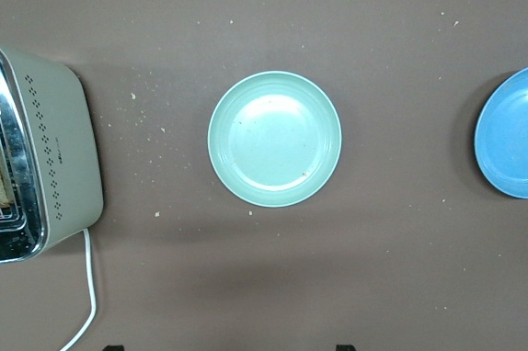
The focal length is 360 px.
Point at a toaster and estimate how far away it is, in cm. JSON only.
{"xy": [31, 96], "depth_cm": 39.5}
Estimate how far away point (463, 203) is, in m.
0.573
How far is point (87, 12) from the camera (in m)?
0.509
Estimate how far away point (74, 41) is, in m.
0.518
